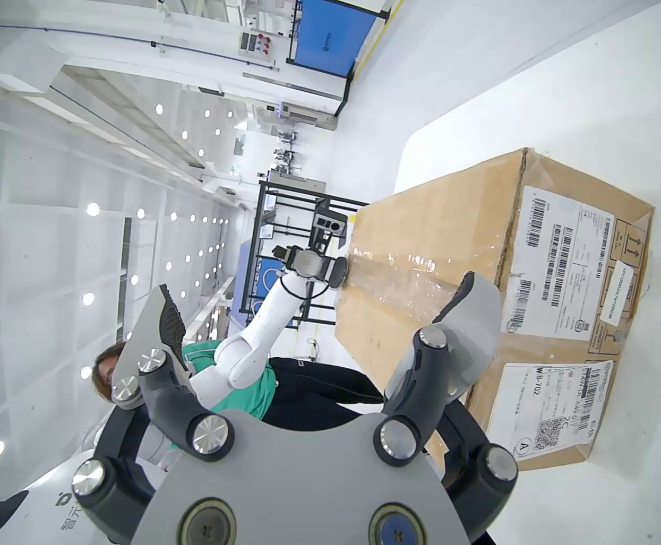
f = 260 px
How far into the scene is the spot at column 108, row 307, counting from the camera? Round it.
That's 400 centimeters.
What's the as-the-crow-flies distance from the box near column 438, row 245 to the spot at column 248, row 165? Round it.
That's roughly 592 centimeters.
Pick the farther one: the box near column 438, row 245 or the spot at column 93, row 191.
My answer is the spot at column 93, row 191.
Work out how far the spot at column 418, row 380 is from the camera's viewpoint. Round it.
7 centimeters.
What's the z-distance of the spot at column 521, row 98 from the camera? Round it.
34 centimeters.
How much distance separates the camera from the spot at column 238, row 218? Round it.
594 centimeters from the camera.
